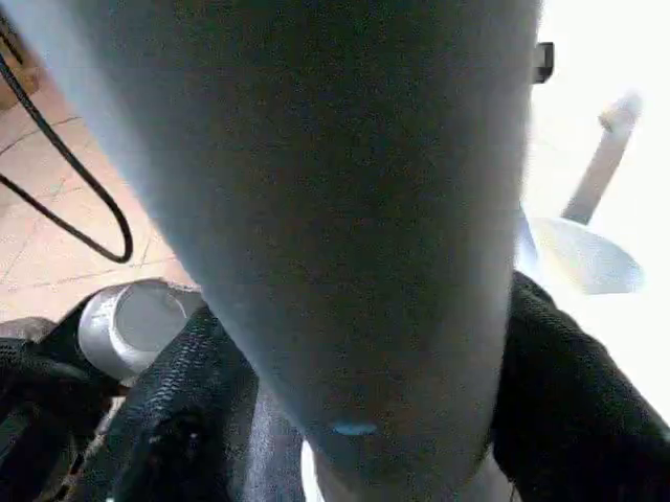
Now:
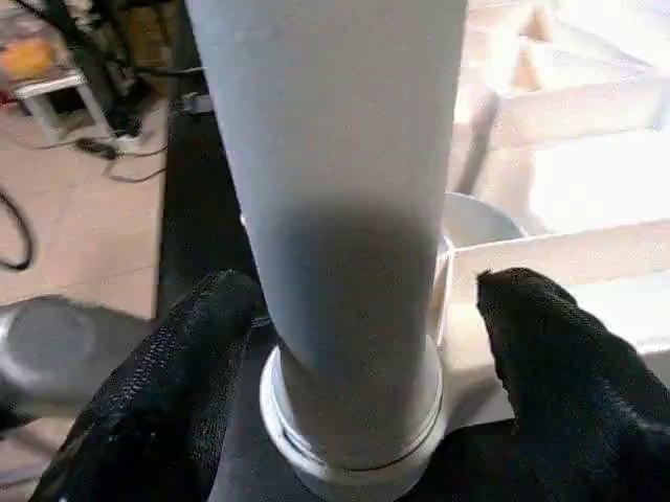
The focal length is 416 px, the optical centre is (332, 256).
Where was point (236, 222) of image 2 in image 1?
hidden
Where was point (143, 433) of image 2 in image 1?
on the gripper
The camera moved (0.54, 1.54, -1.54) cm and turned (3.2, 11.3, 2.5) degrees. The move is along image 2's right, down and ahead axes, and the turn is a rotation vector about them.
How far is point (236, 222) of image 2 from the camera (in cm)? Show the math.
Match in image 1: hidden, so can't triangulate
Estimated depth ≈ 28.6 cm
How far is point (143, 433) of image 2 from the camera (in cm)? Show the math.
Match in image 1: it moves with the camera, so can't triangulate
Estimated depth ≈ 6.0 cm
